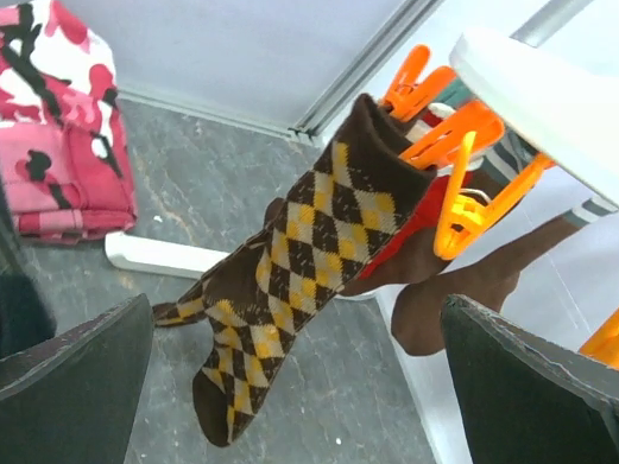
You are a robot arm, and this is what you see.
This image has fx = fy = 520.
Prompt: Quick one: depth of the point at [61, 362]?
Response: 93 mm

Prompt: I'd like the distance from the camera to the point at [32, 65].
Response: 554 mm

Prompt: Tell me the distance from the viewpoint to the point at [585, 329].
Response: 569 mm

